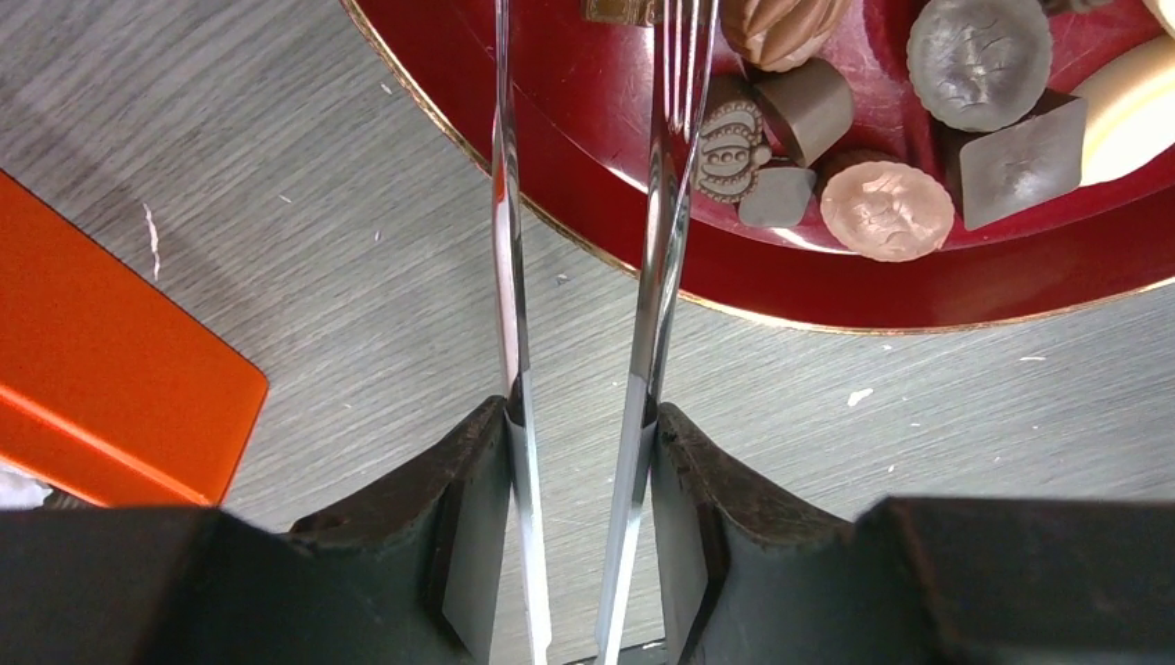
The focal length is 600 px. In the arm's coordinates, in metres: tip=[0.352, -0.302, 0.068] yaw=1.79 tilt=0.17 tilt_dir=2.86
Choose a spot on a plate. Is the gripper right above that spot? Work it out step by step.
Plate: at (1082, 250)
Spot straight below the gripper: (565, 289)
Offset right in the image ≈ 0.149 m
Offset up in the image ≈ 0.017 m
Image right, in the arm's axes = (cos(yaw), sin(yaw)) = (cos(1.79), sin(1.79)) = (-0.217, 0.976)
Image up, in the arm's axes = (-sin(yaw), cos(yaw)) = (-0.976, -0.217)
Move = offset right × image right + offset up × image up = 0.149 × (-0.217, 0.976) + 0.017 × (-0.976, -0.217) = (-0.049, 0.142) m
Goal = tip + move = (0.352, -0.302) + (-0.049, 0.142) = (0.303, -0.160) m
Distance to move = √((-0.049)² + 0.142²) = 0.150 m
Lined up (within 0.02 m)? 0.150 ≥ 0.02, so no
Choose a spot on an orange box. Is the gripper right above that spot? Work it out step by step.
Orange box: at (132, 395)
Spot straight below the gripper: (565, 289)
Offset right in the image ≈ -0.117 m
Offset up in the image ≈ -0.003 m
Image right, in the arm's axes = (cos(yaw), sin(yaw)) = (cos(1.79), sin(1.79)) = (-0.217, 0.976)
Image up, in the arm's axes = (-sin(yaw), cos(yaw)) = (-0.976, -0.217)
Move = offset right × image right + offset up × image up = -0.117 × (-0.217, 0.976) + (-0.003) × (-0.976, -0.217) = (0.028, -0.114) m
Goal = tip + move = (0.352, -0.302) + (0.028, -0.114) = (0.380, -0.416) m
Distance to move = √(0.028² + (-0.114)²) = 0.117 m
Lined up (within 0.02 m)? 0.117 ≥ 0.02, so no
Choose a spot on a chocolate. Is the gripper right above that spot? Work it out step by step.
Chocolate: at (981, 40)
Spot straight below the gripper: (565, 289)
Offset right in the image ≈ 0.085 m
Offset up in the image ≈ 0.077 m
Image right, in the arm's axes = (cos(yaw), sin(yaw)) = (cos(1.79), sin(1.79)) = (-0.217, 0.976)
Image up, in the arm's axes = (-sin(yaw), cos(yaw)) = (-0.976, -0.217)
Move = offset right × image right + offset up × image up = 0.085 × (-0.217, 0.976) + 0.077 × (-0.976, -0.217) = (-0.094, 0.066) m
Goal = tip + move = (0.352, -0.302) + (-0.094, 0.066) = (0.258, -0.236) m
Distance to move = √((-0.094)² + 0.066²) = 0.115 m
Lined up (within 0.02 m)? 0.115 ≥ 0.02, so no
